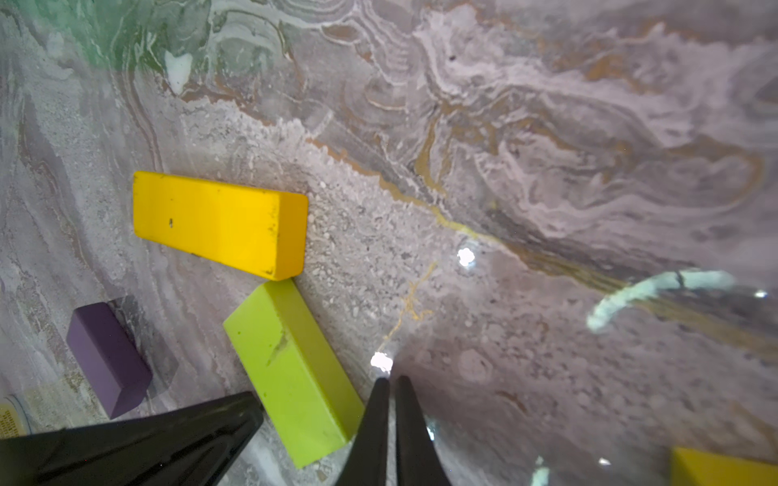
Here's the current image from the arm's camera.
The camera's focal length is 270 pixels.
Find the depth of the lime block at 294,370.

3.9 inches from the camera.

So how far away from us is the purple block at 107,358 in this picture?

It's about 6.2 inches away.

